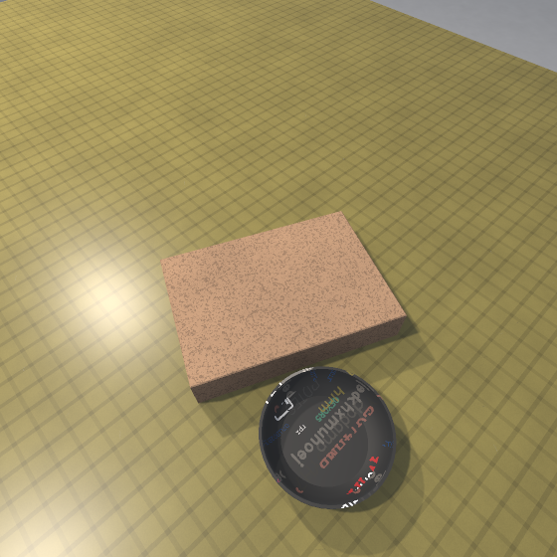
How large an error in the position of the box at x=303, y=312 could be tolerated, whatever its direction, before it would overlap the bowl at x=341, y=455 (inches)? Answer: 0.4 in.
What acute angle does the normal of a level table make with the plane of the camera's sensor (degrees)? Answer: 55 deg.
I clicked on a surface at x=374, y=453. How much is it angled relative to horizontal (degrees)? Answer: 41 deg.
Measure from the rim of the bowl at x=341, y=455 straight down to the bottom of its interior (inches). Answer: 0.8 in.
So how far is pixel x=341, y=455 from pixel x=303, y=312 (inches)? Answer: 4.0 in.
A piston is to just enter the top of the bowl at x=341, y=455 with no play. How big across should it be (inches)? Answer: 3.4 in.
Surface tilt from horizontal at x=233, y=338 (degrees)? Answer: 0 deg.
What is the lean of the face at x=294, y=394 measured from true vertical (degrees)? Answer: 46 deg.
